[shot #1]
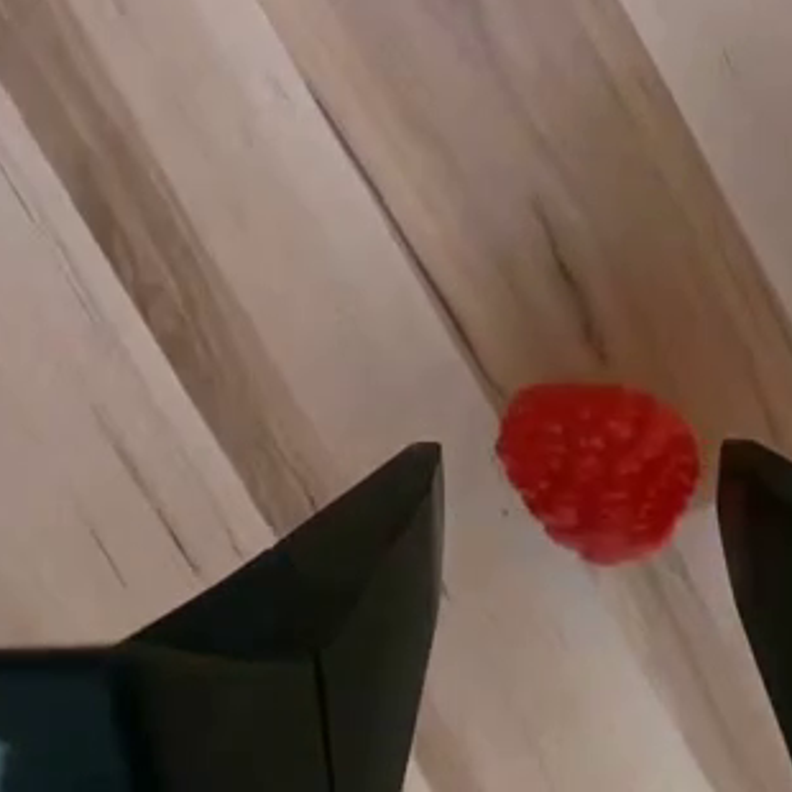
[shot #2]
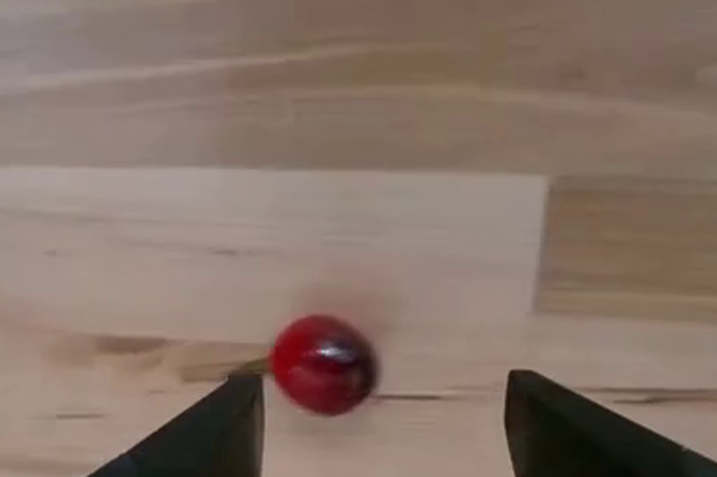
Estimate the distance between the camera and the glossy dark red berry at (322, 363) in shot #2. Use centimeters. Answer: 13.6 cm.
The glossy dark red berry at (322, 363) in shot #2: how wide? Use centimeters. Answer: 2.4 cm.
